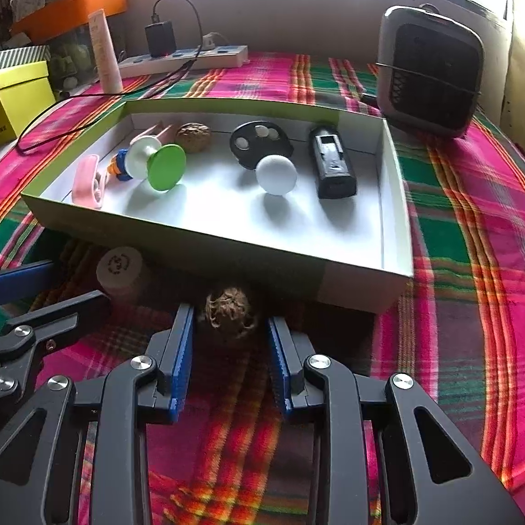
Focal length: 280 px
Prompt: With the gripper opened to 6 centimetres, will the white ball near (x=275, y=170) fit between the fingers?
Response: Yes.

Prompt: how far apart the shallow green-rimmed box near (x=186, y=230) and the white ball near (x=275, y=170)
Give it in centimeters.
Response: 7.6 centimetres.

